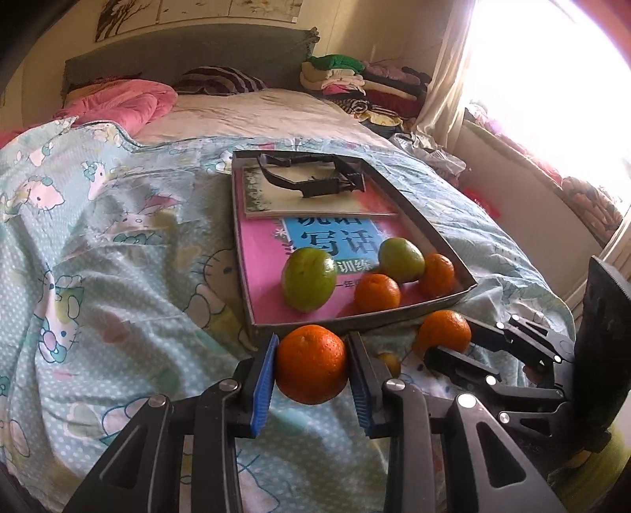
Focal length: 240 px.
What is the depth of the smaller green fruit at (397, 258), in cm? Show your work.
Physical size ≈ 5.0 cm
Opposite edges: (379, 247), (423, 274)
Size in the image = sqrt((423 - 379)^2 + (274 - 247)^2) = 52 px
Depth = focal length * physical size / size in the image = 240 * 5.0 / 52 = 23.1 cm
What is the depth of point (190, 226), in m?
0.217
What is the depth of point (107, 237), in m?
0.192
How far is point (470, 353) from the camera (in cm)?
20.0
